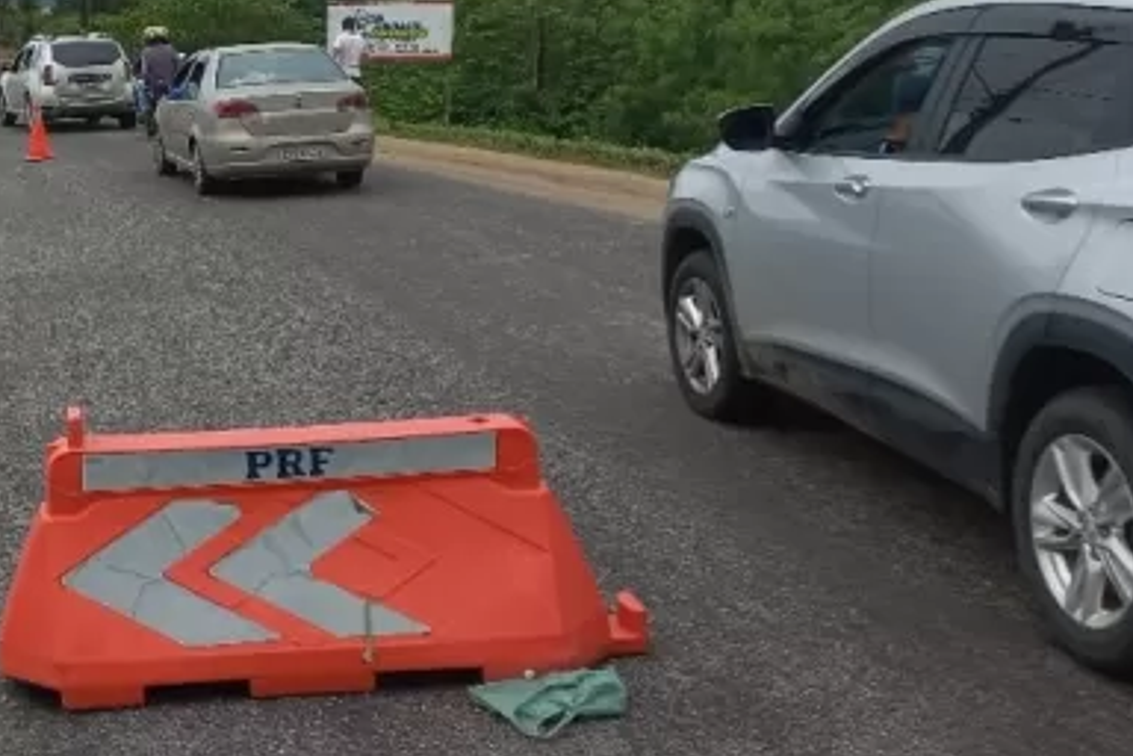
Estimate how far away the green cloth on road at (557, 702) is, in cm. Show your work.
Endpoints: (479, 706), (626, 684)
Actual size: about 36.2 cm
Size in pixels = sqrt((626 - 479)^2 + (706 - 684)^2) = 149 px
Focal length: about 1830 px
Distance from the camera = focal length * actual size / size in pixels = 1830 * 36.2 / 149 = 444.6 cm
